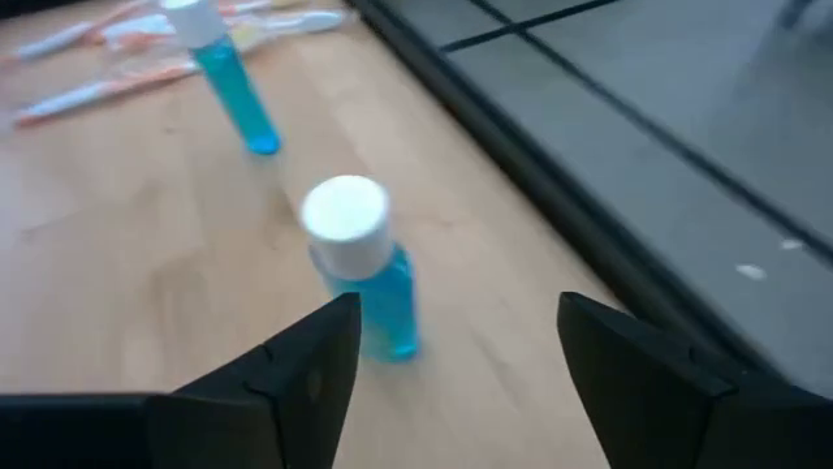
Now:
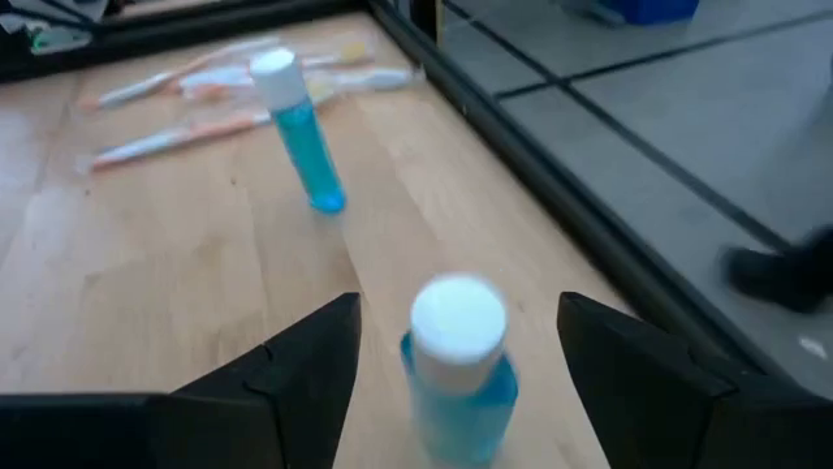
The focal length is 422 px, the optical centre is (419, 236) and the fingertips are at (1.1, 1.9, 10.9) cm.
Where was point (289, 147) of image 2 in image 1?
[220, 93]
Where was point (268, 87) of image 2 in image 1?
[184, 25]
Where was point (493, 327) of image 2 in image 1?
[373, 212]
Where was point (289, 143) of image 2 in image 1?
[219, 88]
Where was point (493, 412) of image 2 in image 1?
[397, 296]
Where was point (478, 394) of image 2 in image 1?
[375, 276]
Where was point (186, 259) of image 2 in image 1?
[125, 208]
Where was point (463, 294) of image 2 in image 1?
[349, 188]
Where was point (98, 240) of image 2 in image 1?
[31, 195]
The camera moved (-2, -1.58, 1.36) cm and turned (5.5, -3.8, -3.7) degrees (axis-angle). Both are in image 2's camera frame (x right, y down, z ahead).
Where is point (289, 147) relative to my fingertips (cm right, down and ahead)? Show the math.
In image 1: (220, 93)
Lens distortion: small, but the parallax is too slight for a reliable depth
Depth by eye ≈ 22.4 cm
Right of the camera = (x - centre x) · depth / focal length = (289 - 419) · 22.4 / 422 = -6.9 cm
Down from the camera = (y - centre y) · depth / focal length = (147 - 236) · 22.4 / 422 = -4.7 cm
From the fingertips = (right, down, depth) - fingertips = (-6.9, -4.7, 22.4) - (1.1, 1.9, 10.9) = (-8.0, -6.6, 11.5) cm
If I closed now, would that point be between the fingertips? no
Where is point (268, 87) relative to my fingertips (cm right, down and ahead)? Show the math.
In image 1: (184, 25)
Lens distortion: small, but the parallax is too slight for a reliable depth
Depth by eye ≈ 19.6 cm
Right of the camera = (x - centre x) · depth / focal length = (268 - 419) · 19.6 / 422 = -7.0 cm
Down from the camera = (y - centre y) · depth / focal length = (87 - 236) · 19.6 / 422 = -6.9 cm
From the fingertips = (right, down, depth) - fingertips = (-7.0, -6.9, 19.6) - (1.1, 1.9, 10.9) = (-8.1, -8.8, 8.7) cm
If I closed now, would that point be between the fingertips? no
